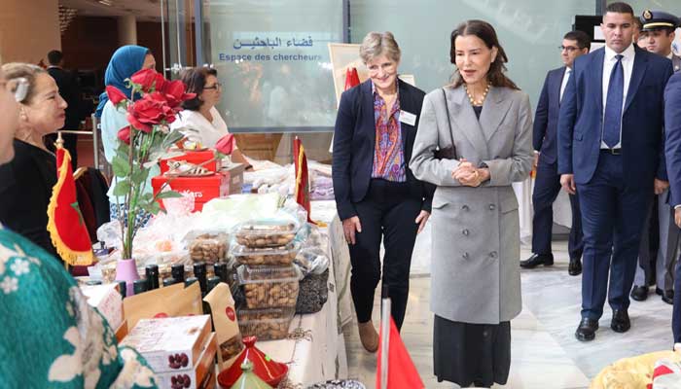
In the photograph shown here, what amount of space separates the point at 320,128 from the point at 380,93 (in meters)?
3.08

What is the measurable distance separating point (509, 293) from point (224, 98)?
402 centimetres

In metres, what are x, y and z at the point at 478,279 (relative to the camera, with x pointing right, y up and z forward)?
(0.52, -0.32, 2.60)

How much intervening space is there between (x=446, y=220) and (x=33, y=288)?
2135 millimetres

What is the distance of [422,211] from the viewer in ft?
10.1

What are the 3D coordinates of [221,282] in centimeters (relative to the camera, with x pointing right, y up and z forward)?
(-26, -19, 152)

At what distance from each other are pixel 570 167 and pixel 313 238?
78.9 inches

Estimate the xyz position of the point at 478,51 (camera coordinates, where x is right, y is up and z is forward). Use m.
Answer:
(0.51, 0.53, 2.54)

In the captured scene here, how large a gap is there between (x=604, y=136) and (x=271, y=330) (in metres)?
2.44

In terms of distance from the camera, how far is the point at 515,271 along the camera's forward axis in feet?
8.66

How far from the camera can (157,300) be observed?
51.4 inches

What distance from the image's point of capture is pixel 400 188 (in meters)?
3.05

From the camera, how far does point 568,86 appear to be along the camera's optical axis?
3.65 m

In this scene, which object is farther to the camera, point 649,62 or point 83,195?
point 649,62

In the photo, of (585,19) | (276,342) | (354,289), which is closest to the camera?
(276,342)

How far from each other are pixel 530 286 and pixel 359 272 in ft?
6.01

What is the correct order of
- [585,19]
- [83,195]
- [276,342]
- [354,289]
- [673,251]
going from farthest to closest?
[585,19], [673,251], [354,289], [83,195], [276,342]

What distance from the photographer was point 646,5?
20.1ft

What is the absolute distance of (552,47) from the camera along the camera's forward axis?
6.16 meters

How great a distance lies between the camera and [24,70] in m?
2.43

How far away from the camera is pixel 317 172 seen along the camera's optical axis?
405cm

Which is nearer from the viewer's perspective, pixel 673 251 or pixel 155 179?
pixel 155 179

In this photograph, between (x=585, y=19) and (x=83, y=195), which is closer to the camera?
(x=83, y=195)
